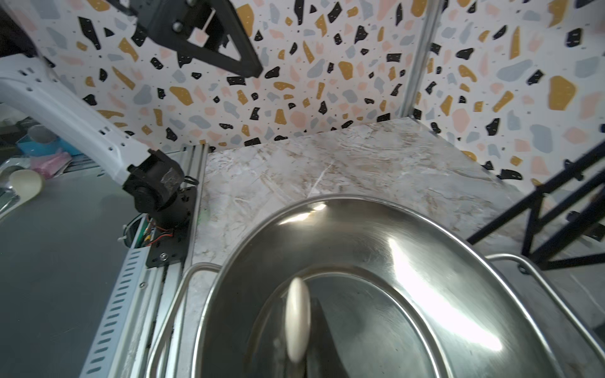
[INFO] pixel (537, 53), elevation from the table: 22.9 cm.
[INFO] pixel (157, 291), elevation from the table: 0.0 cm.
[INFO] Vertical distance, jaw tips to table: 25.1 cm.
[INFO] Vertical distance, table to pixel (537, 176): 3.3 cm.
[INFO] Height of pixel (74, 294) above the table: 0.0 cm.
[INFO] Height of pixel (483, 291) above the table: 14.5 cm.
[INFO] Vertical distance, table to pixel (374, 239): 11.6 cm.
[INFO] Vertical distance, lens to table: 35.3 cm.
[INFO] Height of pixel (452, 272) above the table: 13.3 cm.
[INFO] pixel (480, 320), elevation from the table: 12.3 cm.
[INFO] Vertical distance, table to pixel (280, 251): 12.5 cm.
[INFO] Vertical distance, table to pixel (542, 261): 4.4 cm.
